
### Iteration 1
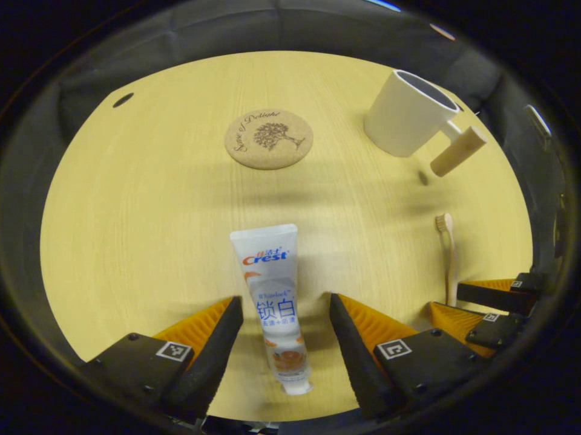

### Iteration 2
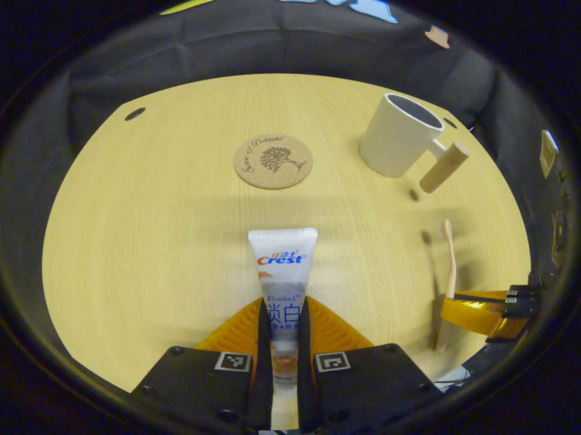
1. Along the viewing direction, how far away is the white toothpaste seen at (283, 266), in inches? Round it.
Approximately 5 inches
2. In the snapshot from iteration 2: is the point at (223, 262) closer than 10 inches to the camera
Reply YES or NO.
YES
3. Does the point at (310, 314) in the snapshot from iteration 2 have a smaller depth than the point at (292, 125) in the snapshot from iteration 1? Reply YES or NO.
YES
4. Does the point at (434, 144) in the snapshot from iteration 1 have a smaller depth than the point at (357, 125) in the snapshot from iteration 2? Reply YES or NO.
YES
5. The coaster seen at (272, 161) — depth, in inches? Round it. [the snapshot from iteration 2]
Approximately 9 inches
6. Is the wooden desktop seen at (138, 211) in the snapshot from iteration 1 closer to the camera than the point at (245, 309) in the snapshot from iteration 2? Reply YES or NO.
NO
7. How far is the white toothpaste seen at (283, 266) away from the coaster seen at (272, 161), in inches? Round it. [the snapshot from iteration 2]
Approximately 7 inches
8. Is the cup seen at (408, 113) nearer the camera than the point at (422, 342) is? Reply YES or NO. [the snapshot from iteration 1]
NO
